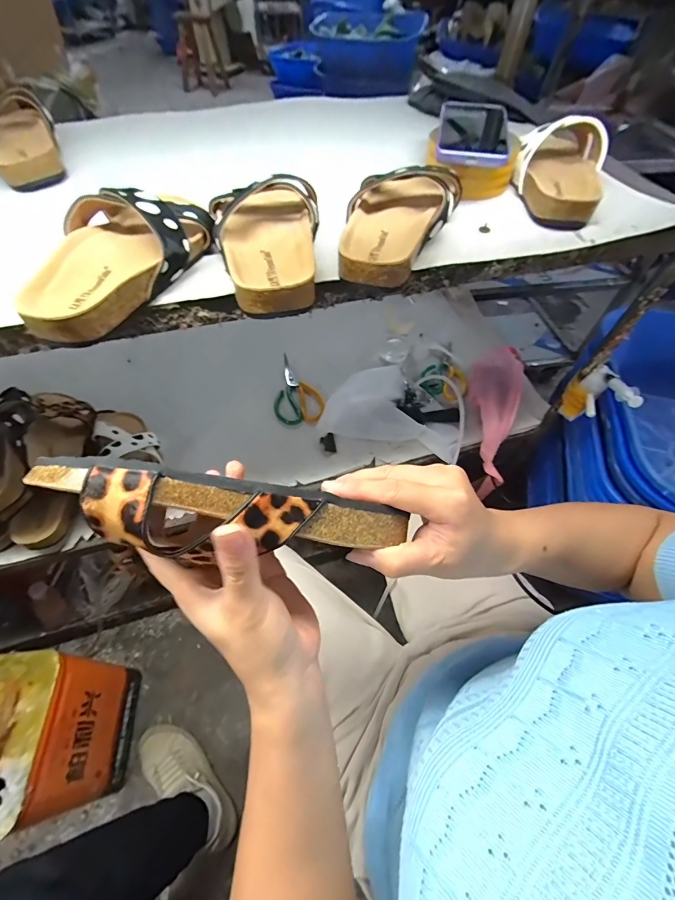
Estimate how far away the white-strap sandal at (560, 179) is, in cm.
46.7
